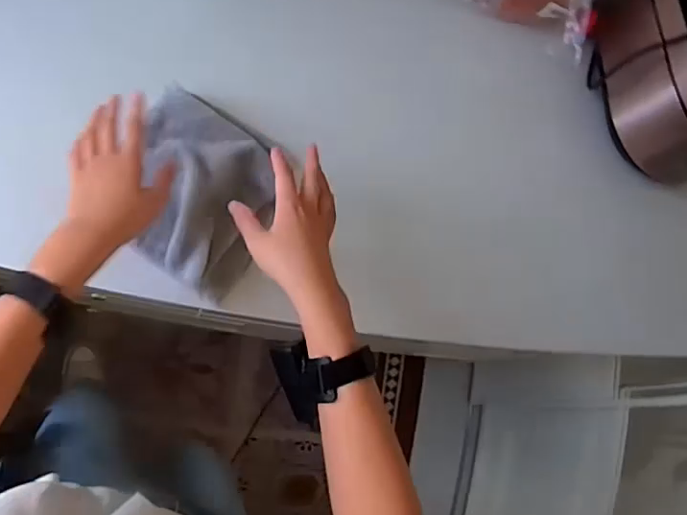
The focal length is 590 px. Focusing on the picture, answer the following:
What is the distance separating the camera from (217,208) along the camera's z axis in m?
0.587

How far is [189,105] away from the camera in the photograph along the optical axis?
1.909ft

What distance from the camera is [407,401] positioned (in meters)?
1.523

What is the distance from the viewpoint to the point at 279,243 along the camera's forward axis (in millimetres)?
484

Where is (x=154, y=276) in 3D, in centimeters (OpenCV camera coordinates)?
(-18.3, 2.1, 56.0)

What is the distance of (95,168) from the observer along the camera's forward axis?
1.491 ft

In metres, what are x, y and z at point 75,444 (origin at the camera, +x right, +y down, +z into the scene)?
(-0.275, 0.215, 0.579)

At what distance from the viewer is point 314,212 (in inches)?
20.34

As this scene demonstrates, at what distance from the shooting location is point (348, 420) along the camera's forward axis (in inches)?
16.97

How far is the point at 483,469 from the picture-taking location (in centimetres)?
154.9

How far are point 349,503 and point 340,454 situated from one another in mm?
39

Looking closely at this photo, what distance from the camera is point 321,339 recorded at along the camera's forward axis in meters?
0.453

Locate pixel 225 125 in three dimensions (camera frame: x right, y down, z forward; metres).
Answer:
(-0.121, -0.136, 0.591)
